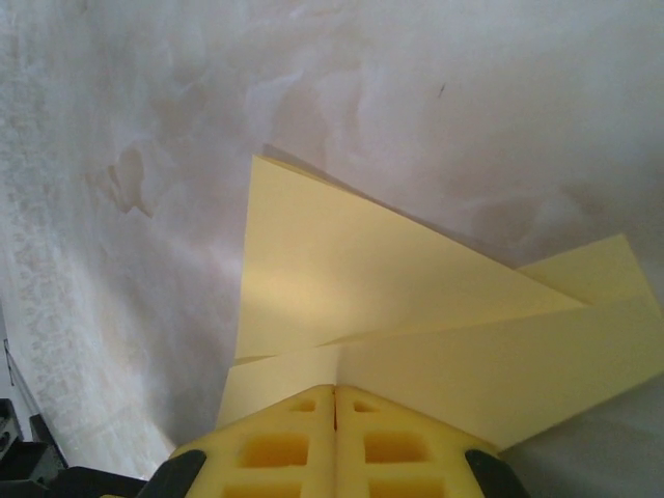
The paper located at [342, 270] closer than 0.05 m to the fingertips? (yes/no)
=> yes
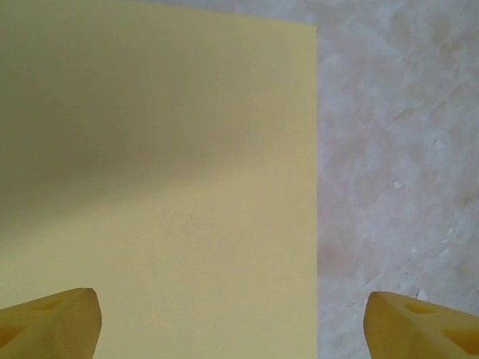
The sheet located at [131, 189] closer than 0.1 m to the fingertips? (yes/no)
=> yes
